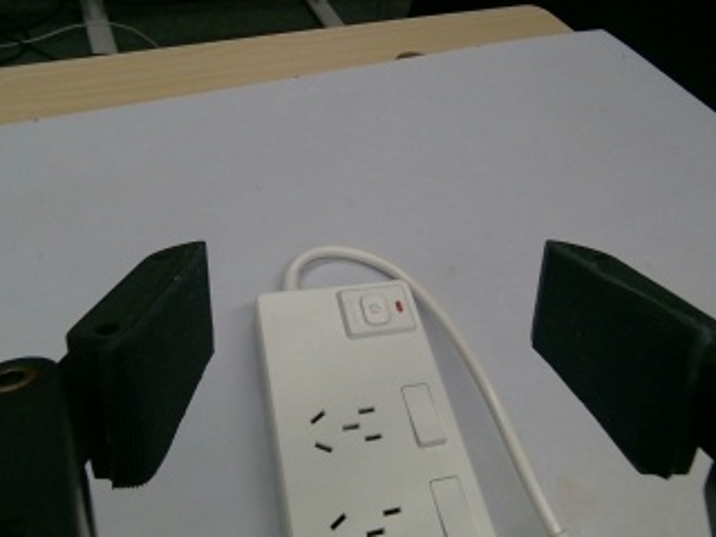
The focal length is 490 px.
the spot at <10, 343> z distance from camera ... 23.6 cm
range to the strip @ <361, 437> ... 21.7 cm
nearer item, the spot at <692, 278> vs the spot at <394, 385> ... The spot at <394, 385>
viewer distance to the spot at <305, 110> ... 38.3 cm
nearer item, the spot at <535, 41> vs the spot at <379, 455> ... The spot at <379, 455>
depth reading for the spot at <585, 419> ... 27.1 cm
